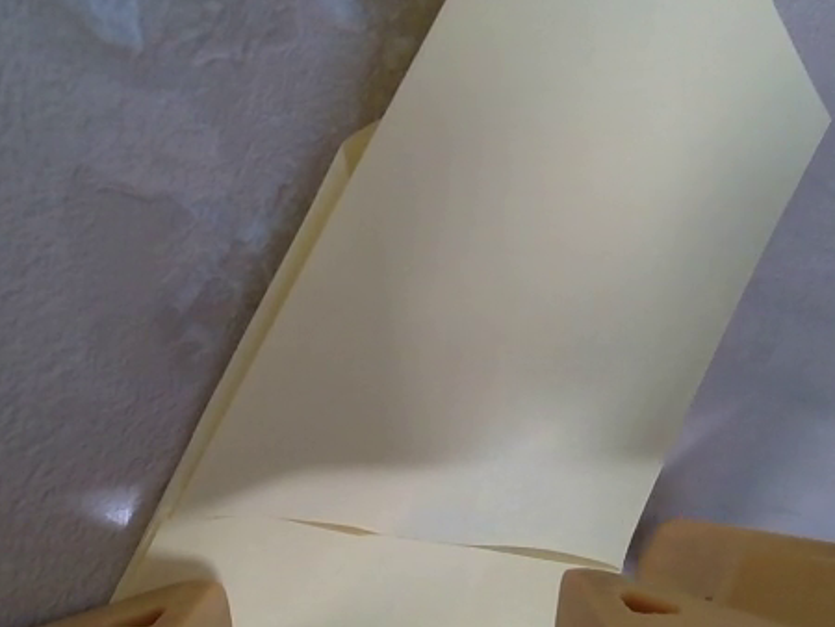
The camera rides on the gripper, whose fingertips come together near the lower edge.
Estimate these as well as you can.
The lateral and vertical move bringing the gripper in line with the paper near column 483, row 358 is 1.5 centimeters to the right and 2.2 centimeters up.
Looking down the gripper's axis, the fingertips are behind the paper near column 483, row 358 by 2.7 centimeters.
